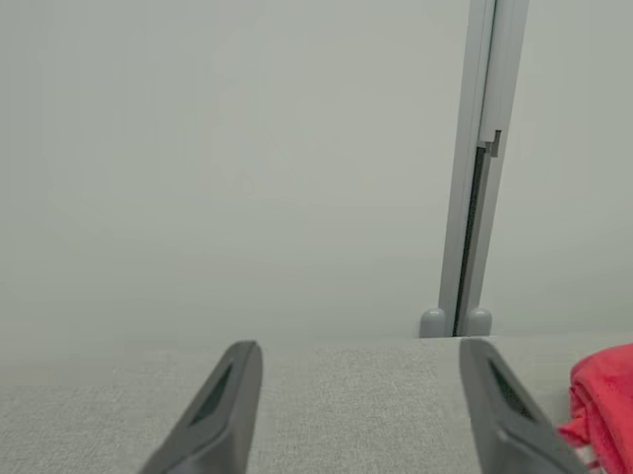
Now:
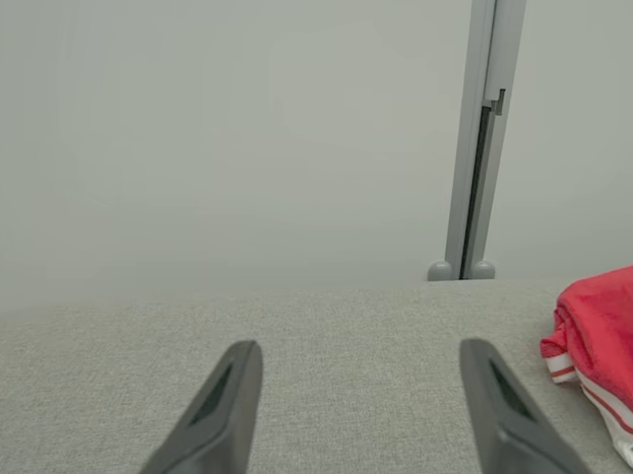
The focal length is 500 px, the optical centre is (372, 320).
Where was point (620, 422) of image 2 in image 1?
out of view
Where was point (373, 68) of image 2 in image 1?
[361, 107]
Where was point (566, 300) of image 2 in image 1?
[584, 379]
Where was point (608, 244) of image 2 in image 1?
[609, 290]
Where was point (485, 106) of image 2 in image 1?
[479, 146]
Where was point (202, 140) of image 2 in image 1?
[178, 180]
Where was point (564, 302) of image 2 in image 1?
[581, 381]
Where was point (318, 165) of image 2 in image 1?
[303, 208]
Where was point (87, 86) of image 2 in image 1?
[54, 123]
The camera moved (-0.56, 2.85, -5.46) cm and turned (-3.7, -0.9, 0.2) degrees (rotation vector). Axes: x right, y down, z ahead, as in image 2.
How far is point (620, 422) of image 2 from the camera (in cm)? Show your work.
In image 1: out of view, so can't triangulate
Depth by eye ≈ 27.4 cm
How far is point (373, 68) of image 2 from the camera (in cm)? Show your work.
In image 1: (361, 107)
Lens distortion: small
Corrected for the turn = (361, 107) rotated by (3.7, 0.9, -0.2) degrees = (368, 68)
Shift in x = 368 − 373 = -5 px, too small to triangulate
Depth by eye ≈ 66.4 cm
